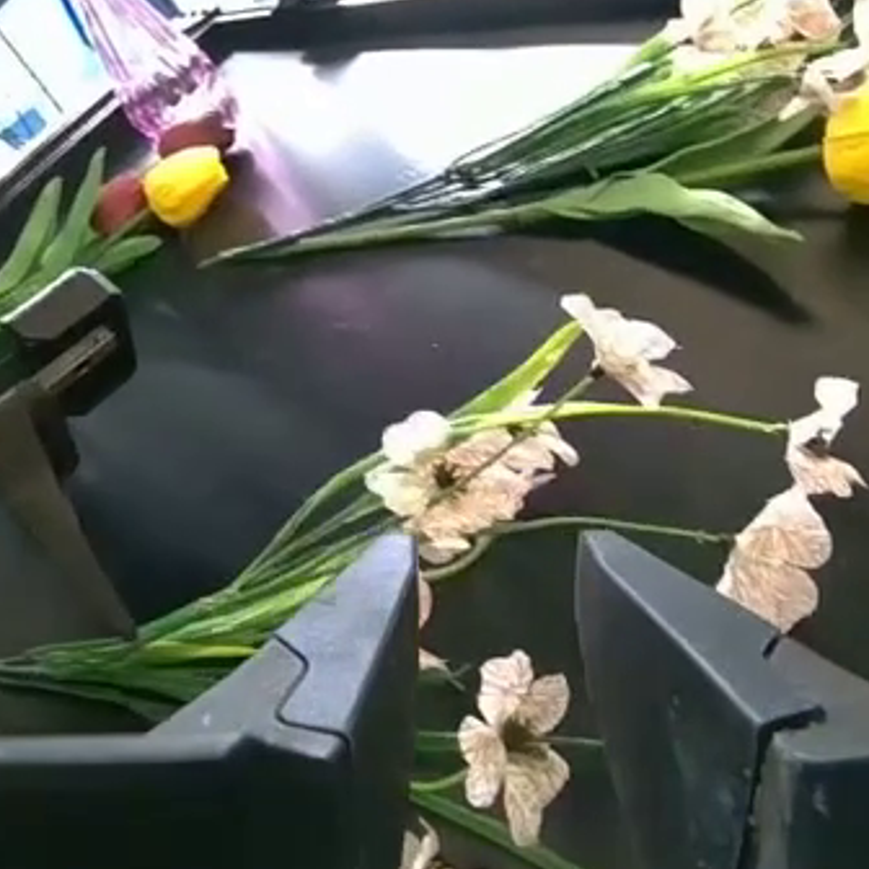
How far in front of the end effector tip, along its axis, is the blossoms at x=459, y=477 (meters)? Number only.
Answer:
0.102
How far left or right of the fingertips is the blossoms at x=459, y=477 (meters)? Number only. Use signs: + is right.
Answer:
-0.005
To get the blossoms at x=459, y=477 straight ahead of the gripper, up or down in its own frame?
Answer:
down
